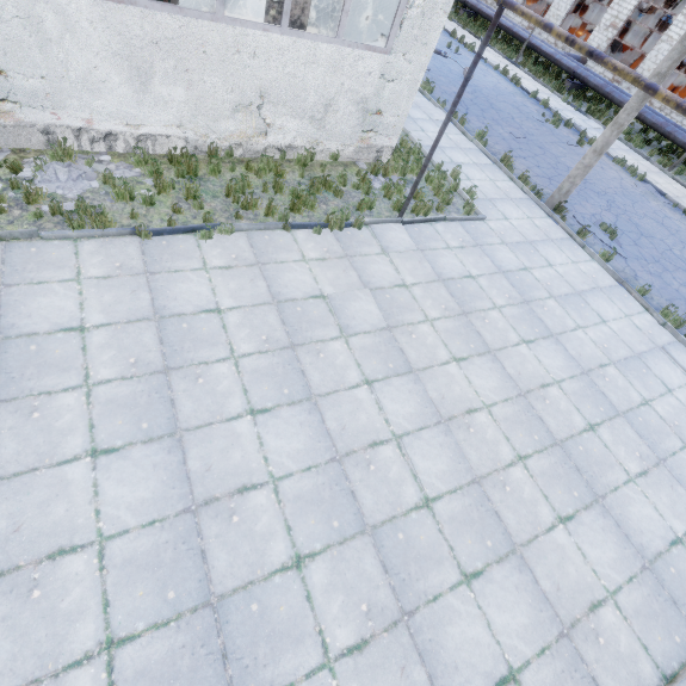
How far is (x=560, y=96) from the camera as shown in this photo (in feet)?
74.4

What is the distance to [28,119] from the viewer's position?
703cm

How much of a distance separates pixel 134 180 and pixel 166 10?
10.2 ft

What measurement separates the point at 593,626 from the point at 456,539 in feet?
6.68

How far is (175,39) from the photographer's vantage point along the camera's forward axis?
697 cm

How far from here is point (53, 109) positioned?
278 inches

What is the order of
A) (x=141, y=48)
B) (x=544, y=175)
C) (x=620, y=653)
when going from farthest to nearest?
(x=544, y=175)
(x=141, y=48)
(x=620, y=653)

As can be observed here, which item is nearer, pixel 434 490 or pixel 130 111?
pixel 434 490

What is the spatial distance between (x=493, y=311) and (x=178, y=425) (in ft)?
22.4

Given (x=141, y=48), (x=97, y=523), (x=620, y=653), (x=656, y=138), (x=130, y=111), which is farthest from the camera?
(x=656, y=138)

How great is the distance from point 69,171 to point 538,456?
10133 millimetres

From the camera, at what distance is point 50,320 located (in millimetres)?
5484

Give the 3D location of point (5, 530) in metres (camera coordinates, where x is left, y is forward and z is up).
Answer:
(3.59, 4.02, -1.98)

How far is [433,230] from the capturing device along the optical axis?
994cm

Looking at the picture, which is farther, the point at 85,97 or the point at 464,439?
the point at 85,97

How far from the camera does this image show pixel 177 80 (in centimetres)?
751

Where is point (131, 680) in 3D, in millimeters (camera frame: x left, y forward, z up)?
(2016, 3695, -3205)

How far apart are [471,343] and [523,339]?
1.39 meters

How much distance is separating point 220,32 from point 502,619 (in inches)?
422

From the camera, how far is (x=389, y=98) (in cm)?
976

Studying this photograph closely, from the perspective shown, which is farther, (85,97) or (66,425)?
(85,97)

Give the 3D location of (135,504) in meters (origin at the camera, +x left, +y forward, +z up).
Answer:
(2.46, 4.51, -1.89)

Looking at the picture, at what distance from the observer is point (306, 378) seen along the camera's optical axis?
620cm
